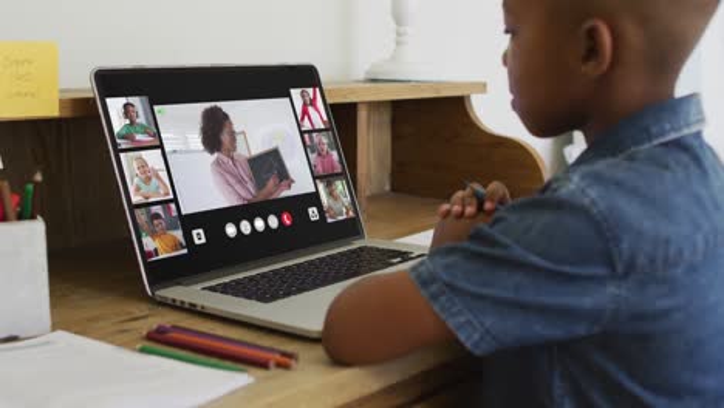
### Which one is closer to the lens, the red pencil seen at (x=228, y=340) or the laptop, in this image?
the red pencil

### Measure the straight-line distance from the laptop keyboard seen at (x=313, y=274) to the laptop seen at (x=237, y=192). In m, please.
0.15 m

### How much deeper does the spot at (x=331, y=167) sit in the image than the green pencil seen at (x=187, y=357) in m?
0.52 m

